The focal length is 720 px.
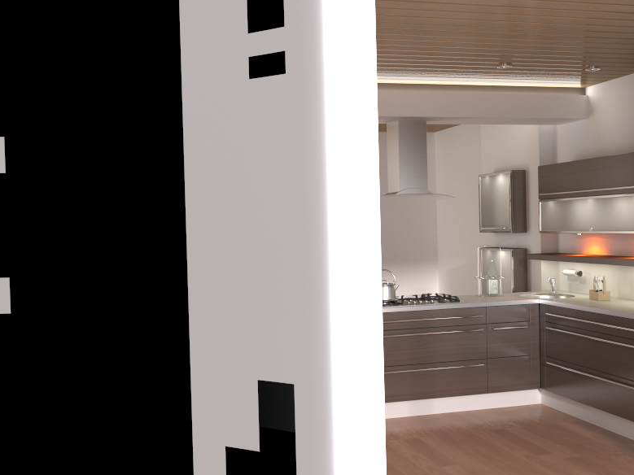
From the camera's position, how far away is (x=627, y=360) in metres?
5.15

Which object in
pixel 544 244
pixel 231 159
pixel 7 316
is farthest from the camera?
pixel 544 244

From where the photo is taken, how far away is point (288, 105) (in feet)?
6.63

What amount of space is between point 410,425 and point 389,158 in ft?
7.18

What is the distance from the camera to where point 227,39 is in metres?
1.97

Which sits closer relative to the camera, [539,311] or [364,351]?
[364,351]

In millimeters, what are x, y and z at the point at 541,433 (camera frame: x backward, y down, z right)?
(-5383, 1441, 1650)

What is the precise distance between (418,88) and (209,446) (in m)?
4.48

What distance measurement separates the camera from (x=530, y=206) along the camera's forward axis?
273 inches

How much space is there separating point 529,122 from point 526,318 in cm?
173

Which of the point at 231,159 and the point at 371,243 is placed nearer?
the point at 231,159

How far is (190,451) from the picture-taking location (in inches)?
76.7

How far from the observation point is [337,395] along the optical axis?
81.5 inches

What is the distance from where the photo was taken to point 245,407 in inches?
78.5

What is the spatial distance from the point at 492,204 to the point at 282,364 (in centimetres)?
562

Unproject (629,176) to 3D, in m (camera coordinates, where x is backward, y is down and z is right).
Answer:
(-5.43, -0.45, 2.29)

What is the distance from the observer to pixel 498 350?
6.03m

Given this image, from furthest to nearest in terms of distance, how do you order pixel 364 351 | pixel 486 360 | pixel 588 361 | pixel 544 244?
pixel 544 244 > pixel 486 360 > pixel 588 361 > pixel 364 351

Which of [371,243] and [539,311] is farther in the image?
[539,311]

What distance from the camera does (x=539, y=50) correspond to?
16.0 feet

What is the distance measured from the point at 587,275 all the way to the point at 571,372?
1055mm

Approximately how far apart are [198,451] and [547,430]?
413cm

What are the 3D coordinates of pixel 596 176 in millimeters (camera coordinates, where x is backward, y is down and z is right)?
(-5771, -475, 2190)
